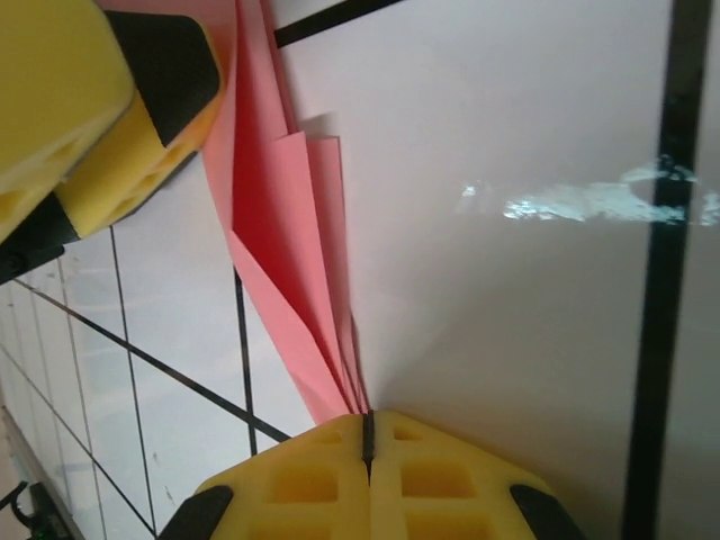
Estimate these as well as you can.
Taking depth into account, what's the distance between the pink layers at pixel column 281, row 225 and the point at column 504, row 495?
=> Close to 69 millimetres.
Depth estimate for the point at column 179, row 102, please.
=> About 97 millimetres.
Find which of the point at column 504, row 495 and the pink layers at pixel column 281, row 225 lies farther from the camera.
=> I'd go with the pink layers at pixel column 281, row 225.
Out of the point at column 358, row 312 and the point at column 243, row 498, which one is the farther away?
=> It's the point at column 358, row 312.
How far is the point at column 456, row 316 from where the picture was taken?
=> It's 78 millimetres away.
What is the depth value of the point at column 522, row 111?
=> Close to 64 millimetres.
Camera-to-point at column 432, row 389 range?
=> 84 millimetres.
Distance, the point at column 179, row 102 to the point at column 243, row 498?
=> Roughly 81 millimetres.
